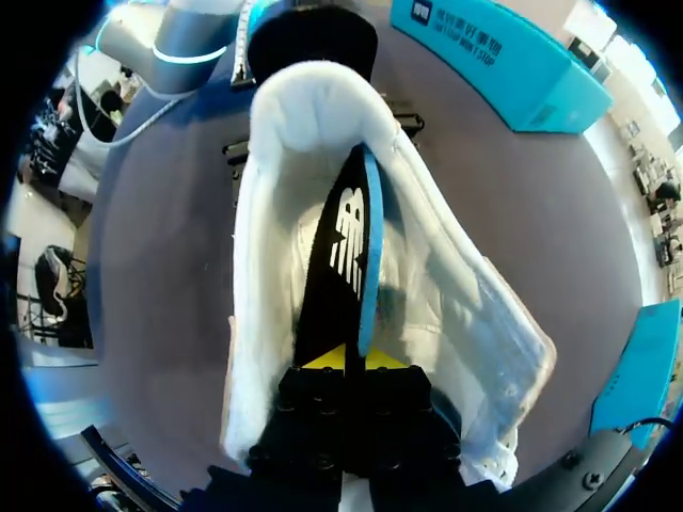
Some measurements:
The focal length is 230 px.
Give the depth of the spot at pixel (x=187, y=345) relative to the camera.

Close to 14.1cm.

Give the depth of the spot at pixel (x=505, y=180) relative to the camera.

Close to 18.2cm.

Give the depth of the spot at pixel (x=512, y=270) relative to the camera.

Close to 16.3cm.

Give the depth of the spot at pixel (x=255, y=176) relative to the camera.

Close to 7.4cm.

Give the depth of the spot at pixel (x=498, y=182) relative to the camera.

Close to 18.1cm.

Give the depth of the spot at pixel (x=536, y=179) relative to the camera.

Close to 18.6cm.

